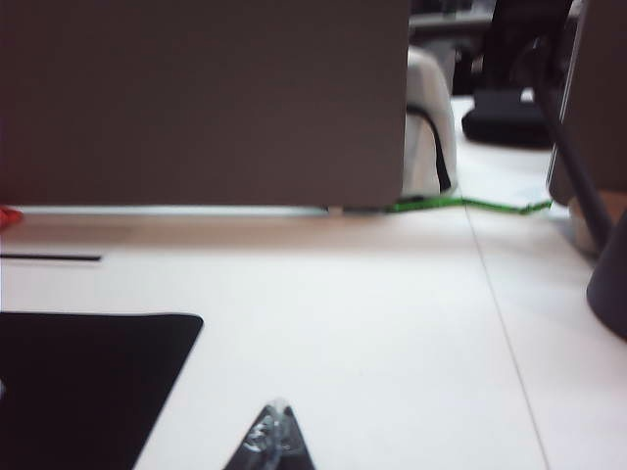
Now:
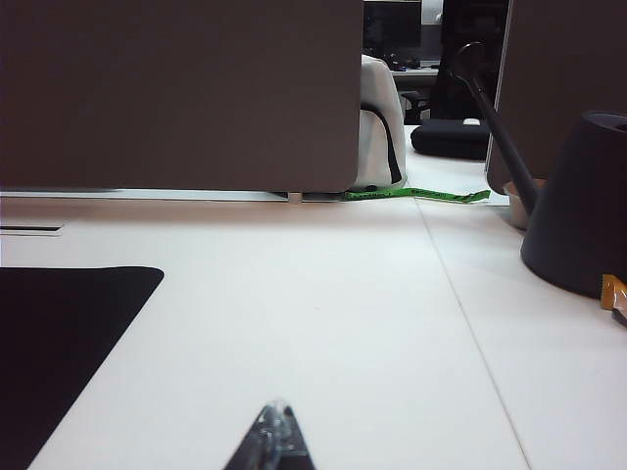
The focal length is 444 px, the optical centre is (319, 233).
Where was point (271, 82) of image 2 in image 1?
[308, 96]
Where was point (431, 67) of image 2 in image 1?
[484, 8]
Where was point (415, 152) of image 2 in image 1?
[467, 139]
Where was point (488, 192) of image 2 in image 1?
[549, 203]
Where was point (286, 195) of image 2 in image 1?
[326, 208]
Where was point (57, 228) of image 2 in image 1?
[98, 257]
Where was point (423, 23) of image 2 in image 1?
out of view
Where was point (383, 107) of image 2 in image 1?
[431, 109]
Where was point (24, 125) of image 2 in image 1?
[61, 146]
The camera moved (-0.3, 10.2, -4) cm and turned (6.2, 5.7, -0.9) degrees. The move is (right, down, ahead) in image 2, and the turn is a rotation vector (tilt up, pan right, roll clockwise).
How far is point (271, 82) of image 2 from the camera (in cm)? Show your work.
Match in image 1: (308, 96)
Lens distortion: small
Corrected for the turn = (308, 96) rotated by (-6.2, -5.7, 0.9) degrees = (266, 146)
Disparity in y = 146 - 82 = 64 px
Pixels from centre = 146 - 233 = -87 px
Depth = (focal length · move down - pixels from centre · move ahead) / disparity = (444 · 10.2 - (-87) · (-4)) / 64 = (4528.8 - 348) / 64 = 4180.8 / 64 = 65.3 cm
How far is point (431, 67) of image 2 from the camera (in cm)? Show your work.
Match in image 1: (484, 8)
Lens distortion: small
Corrected for the turn = (484, 8) rotated by (-6.2, -5.7, 0.9) degrees = (432, 73)
Disparity in y = 73 - 67 = 6 px, too small to triangulate
Estimated depth ≈ 368.9 cm
